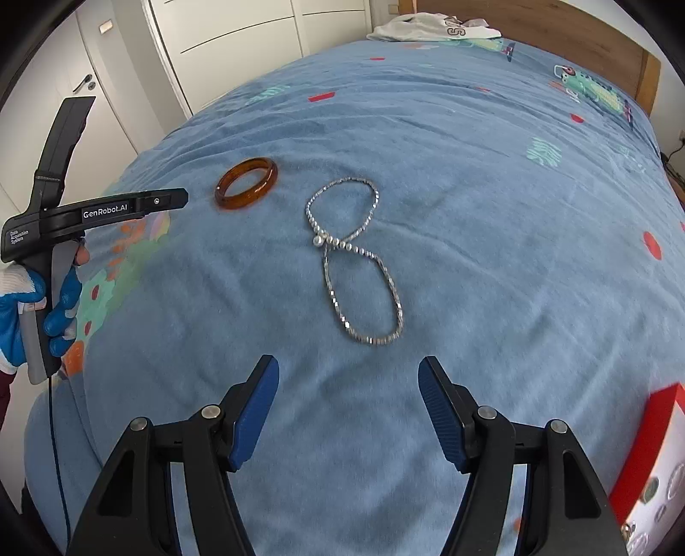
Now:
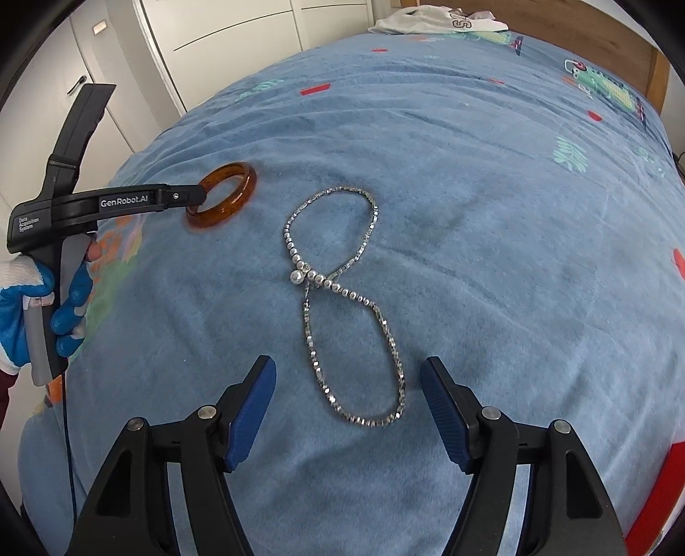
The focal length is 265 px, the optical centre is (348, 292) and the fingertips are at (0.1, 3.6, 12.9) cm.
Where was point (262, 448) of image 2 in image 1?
[289, 373]
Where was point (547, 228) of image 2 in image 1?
[515, 209]
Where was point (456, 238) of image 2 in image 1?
[438, 214]
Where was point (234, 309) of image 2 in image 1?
[266, 267]
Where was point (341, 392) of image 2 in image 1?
[354, 319]
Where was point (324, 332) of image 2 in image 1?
[339, 278]
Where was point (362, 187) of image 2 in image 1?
[366, 178]
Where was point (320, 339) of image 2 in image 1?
[337, 283]
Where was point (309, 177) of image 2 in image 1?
[323, 170]
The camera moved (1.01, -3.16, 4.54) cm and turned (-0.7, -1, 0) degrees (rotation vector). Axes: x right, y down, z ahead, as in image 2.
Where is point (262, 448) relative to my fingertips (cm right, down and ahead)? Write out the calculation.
Match in image 1: (289, 373)
Lens distortion: too large to triangulate
Estimated depth ≈ 11.2 cm
Right of the camera ≈ -4.4 cm
Down from the camera ≈ 7.9 cm
From the fingertips = (right, down, depth) - fingertips = (-4.4, 7.9, 11.2) - (0.1, 3.6, 12.9) = (-4.5, 4.3, -1.7) cm
Between the fingers? no
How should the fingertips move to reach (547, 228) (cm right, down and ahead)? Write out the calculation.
Match in image 1: (515, 209)
Lens distortion: too large to triangulate
Estimated depth ≈ 14.2 cm
Right of the camera ≈ 13.9 cm
Down from the camera ≈ -4.4 cm
From the fingertips = (right, down, depth) - fingertips = (13.9, -4.4, 14.2) - (0.1, 3.6, 12.9) = (13.8, -8.0, 1.3) cm
Between the fingers? no
